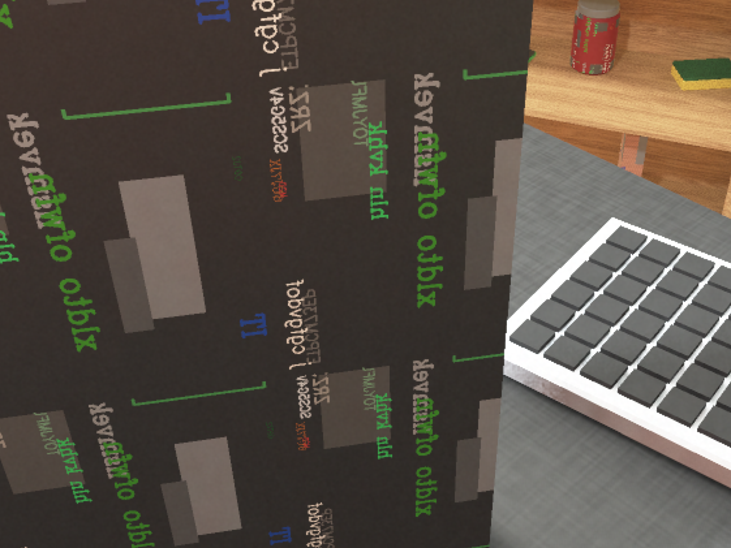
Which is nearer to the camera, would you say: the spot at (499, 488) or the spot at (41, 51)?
The spot at (41, 51).
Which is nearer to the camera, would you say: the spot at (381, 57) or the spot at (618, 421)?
The spot at (381, 57).
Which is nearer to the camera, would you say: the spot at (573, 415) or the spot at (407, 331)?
The spot at (407, 331).
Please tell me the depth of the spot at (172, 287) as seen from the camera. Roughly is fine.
Around 274mm.
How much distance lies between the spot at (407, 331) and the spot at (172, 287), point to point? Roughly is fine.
Around 69mm.
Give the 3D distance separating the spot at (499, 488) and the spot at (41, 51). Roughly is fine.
Around 279mm.
